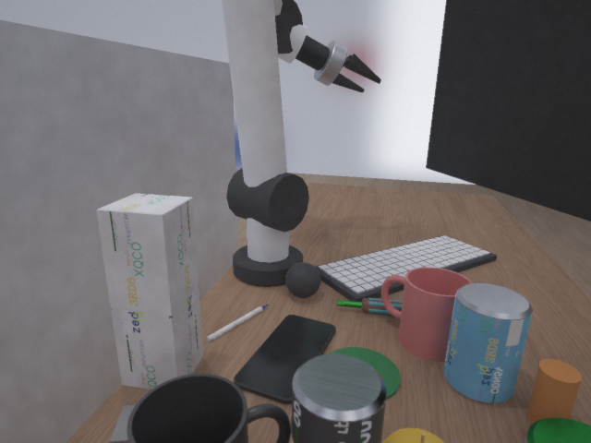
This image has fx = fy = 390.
distance camera the point at [377, 360]
Answer in a sentence. The depth of the point at [377, 360] is 48.1 cm.
distance camera the can @ [487, 341]
Answer in a sentence. The depth of the can @ [487, 341] is 39.8 cm.
distance camera the phone @ [283, 357]
Answer in a sentence. The depth of the phone @ [283, 357] is 47.7 cm.
distance camera the box @ [152, 286]
Answer in a sentence. The depth of the box @ [152, 286] is 39.0 cm.
distance camera the pen @ [235, 323]
Answer in a sentence. The depth of the pen @ [235, 323] is 54.9 cm.
distance camera the point at [406, 316]
Answer in a sentence. The depth of the point at [406, 316] is 50.0 cm.
